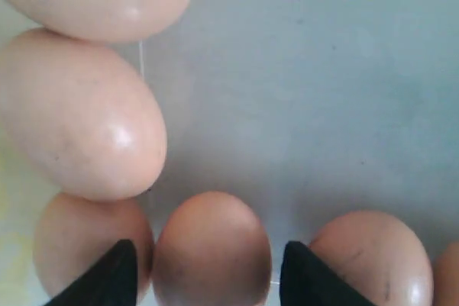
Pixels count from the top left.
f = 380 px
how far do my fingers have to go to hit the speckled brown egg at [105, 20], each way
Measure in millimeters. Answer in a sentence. The TCP reaches the speckled brown egg at [105, 20] after a tool-frame translation of 27 millimetres left, 73 millimetres up and 4 millimetres forward.
